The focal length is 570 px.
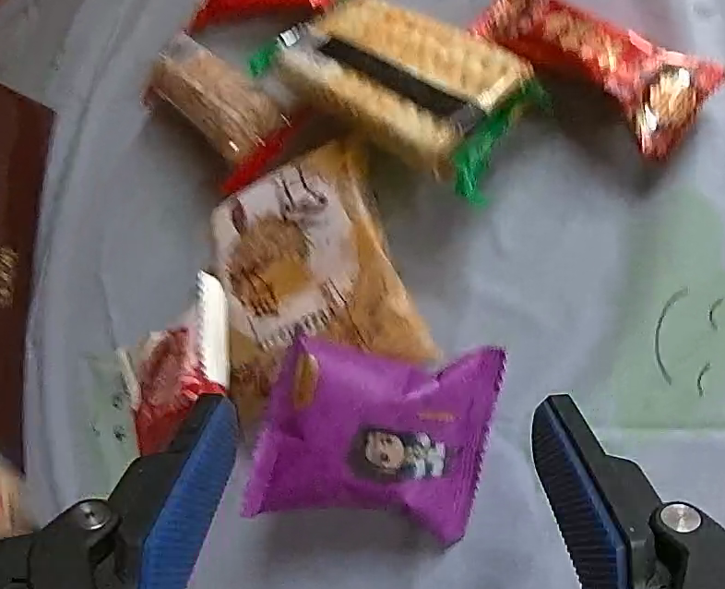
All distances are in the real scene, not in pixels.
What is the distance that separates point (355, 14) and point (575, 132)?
92 millimetres

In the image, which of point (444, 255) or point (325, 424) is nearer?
point (325, 424)

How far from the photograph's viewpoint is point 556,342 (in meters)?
0.150

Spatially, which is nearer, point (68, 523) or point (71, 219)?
point (68, 523)

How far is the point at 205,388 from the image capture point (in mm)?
164

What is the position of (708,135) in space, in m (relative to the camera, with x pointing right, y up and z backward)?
(0.101, 0.045, -0.138)

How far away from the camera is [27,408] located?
0.271 m

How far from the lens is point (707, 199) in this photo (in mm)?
136

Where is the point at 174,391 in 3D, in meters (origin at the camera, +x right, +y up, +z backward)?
(-0.060, -0.032, -0.173)

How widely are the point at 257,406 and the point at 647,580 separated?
0.134 meters

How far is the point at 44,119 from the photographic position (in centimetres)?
32.7

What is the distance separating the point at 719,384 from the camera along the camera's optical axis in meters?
0.125

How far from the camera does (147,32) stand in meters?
0.292

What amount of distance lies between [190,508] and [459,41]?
0.154 m

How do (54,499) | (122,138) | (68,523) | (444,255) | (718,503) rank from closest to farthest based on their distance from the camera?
1. (68,523)
2. (718,503)
3. (444,255)
4. (54,499)
5. (122,138)

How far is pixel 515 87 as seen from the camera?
152 mm

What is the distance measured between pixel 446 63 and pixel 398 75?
0.016 meters
